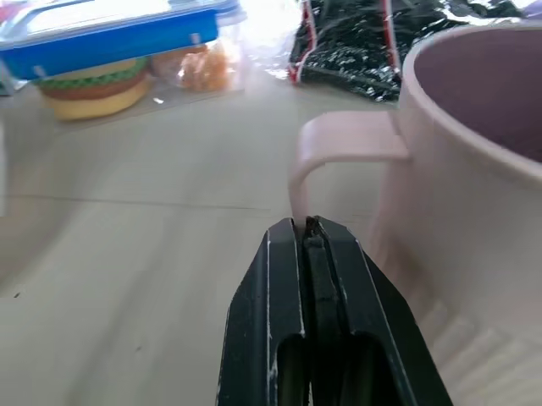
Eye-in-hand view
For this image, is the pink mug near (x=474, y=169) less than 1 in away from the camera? No
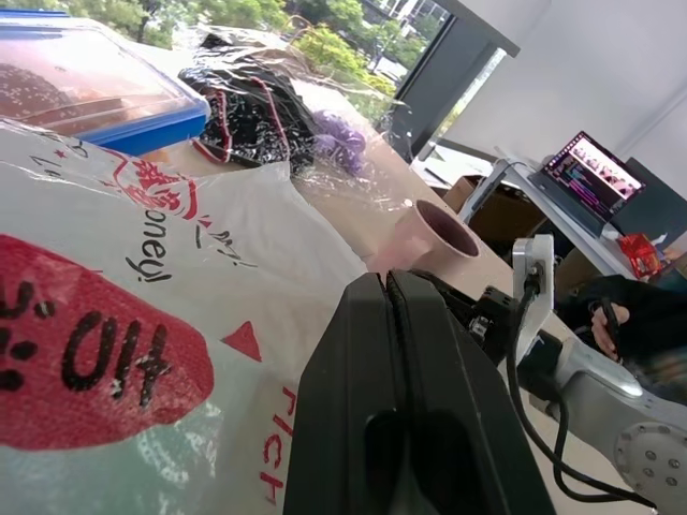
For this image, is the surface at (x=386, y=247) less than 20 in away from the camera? Yes
